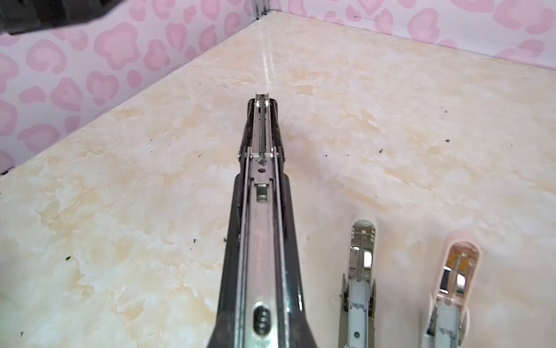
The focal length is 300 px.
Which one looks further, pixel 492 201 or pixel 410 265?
pixel 492 201

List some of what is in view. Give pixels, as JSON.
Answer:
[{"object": "black stapler", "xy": [259, 190]}]

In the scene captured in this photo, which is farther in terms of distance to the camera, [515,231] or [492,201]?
[492,201]

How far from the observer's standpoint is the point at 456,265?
236mm

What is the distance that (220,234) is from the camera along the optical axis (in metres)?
0.337

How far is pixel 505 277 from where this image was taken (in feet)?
0.926

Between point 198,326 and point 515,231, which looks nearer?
point 198,326

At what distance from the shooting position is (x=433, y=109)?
433mm

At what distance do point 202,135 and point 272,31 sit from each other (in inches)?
12.99

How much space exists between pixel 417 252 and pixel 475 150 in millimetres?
158

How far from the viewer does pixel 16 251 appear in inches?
13.70

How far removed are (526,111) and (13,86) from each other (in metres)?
0.767

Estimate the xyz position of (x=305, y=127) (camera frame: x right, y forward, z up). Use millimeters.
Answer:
(38, 437, 64)

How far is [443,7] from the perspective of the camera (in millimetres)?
529

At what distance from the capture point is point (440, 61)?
0.504 m

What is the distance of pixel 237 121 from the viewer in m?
0.462

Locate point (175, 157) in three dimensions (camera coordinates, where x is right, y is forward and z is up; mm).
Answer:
(-146, 424, 22)

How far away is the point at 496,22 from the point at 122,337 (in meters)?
0.652
